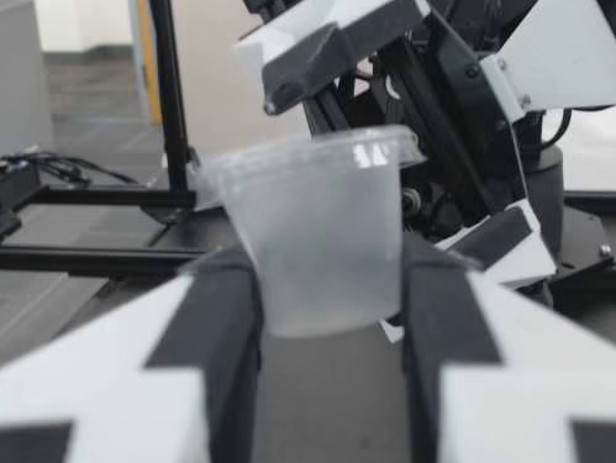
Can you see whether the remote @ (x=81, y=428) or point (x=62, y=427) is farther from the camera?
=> Not in the image
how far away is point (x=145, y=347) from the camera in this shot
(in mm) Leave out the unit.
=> 77
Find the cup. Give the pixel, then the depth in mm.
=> (x=316, y=233), 110 millimetres
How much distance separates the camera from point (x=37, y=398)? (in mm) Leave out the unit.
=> 67
